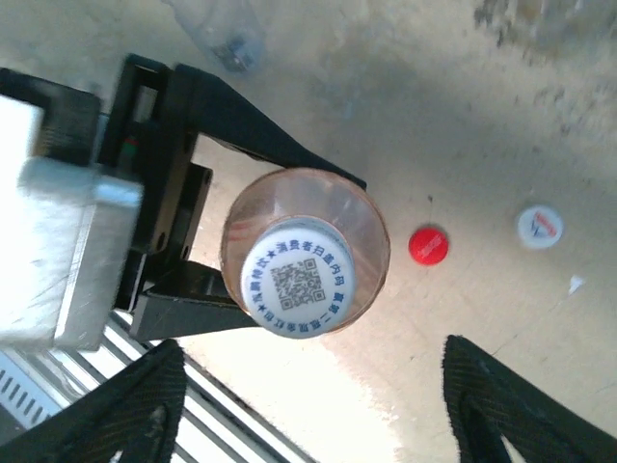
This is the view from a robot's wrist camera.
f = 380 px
A laser rangefinder at the camera fires one pulse that strikes both the white cap at (299, 275) and the red cap at (429, 245). Does the reflection off the white cap at (299, 275) come back later?
Answer:
no
In a horizontally flipped copy of this photo, is the white cap at (299, 275) to the right or left of the red cap at (429, 245)?
Answer:
right
To make 'the white cap at (299, 275) is ___ the camera than the red cap at (429, 245)' true, which would you put in the blank, closer to or farther from?
Answer:
closer to
To shrink the gap between the white cap at (299, 275) and the red cap at (429, 245), which way in the picture should the white cap at (299, 275) be slid, left or right?
Answer:
right
